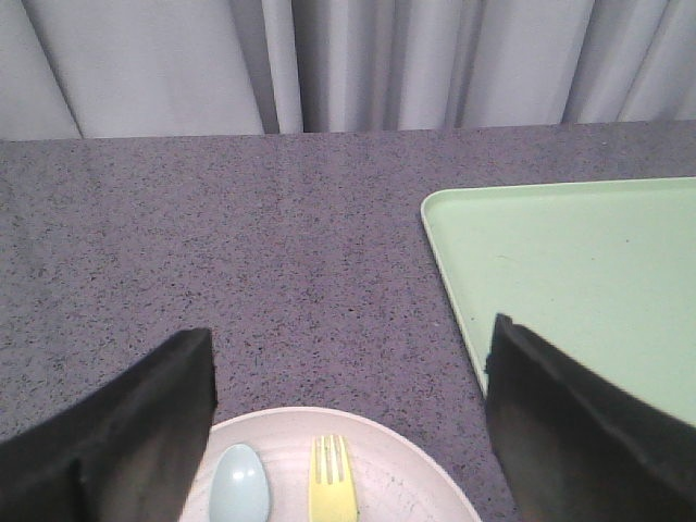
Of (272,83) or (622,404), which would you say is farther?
(272,83)

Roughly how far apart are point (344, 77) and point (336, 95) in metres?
0.02

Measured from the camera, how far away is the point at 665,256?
1.451 ft

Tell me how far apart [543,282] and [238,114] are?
14.25 inches

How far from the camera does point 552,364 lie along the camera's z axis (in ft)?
0.29

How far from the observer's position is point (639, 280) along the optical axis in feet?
1.38

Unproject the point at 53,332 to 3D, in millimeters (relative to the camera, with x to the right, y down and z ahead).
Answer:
(-208, 67, 379)

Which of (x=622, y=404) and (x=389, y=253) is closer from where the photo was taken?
(x=622, y=404)

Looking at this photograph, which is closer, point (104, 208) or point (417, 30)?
point (104, 208)

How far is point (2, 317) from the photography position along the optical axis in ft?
1.28

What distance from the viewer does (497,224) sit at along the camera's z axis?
0.48 metres

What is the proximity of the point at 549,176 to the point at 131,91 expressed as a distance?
440 millimetres

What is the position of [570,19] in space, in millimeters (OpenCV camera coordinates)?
(231, -227, 561)

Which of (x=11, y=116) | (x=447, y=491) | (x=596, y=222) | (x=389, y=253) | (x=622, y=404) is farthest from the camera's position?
(x=11, y=116)

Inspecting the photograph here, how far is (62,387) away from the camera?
345mm

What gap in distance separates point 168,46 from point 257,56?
0.291 ft

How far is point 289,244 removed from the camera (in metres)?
0.46

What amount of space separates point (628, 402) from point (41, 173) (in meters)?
0.57

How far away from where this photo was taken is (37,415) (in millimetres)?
328

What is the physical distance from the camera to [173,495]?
3.54 inches

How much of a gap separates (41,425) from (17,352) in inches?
13.77

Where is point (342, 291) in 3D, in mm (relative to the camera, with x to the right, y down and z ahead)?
(-5, 43, 415)

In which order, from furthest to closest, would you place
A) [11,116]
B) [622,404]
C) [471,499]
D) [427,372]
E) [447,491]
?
[11,116], [427,372], [471,499], [447,491], [622,404]
